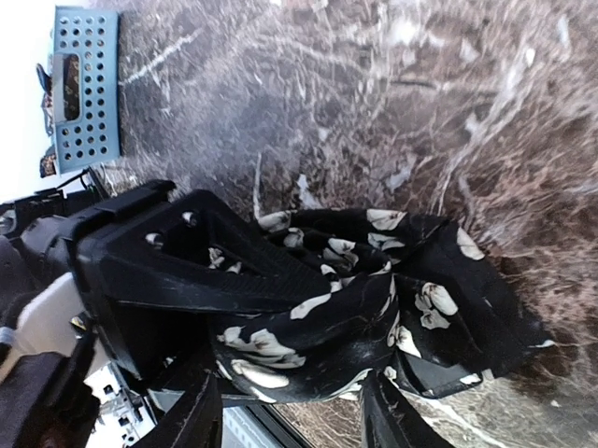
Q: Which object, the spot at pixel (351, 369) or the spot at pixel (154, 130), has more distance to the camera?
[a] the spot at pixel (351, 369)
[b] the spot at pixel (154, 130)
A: [b] the spot at pixel (154, 130)
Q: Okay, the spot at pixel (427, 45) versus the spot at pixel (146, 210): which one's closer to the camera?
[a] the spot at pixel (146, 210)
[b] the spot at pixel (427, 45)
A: [b] the spot at pixel (427, 45)
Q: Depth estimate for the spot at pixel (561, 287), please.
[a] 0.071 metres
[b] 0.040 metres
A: [a] 0.071 metres
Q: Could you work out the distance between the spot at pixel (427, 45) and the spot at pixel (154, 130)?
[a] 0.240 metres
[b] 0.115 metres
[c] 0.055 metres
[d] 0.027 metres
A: [a] 0.240 metres
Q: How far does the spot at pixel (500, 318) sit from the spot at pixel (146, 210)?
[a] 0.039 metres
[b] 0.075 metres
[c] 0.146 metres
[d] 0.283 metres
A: [c] 0.146 metres
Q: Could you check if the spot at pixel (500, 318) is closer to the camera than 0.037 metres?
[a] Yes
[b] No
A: [b] No
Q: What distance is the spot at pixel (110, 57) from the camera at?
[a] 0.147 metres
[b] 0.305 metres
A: [b] 0.305 metres
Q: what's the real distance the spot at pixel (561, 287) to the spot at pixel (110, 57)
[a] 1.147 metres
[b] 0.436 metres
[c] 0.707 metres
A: [b] 0.436 metres
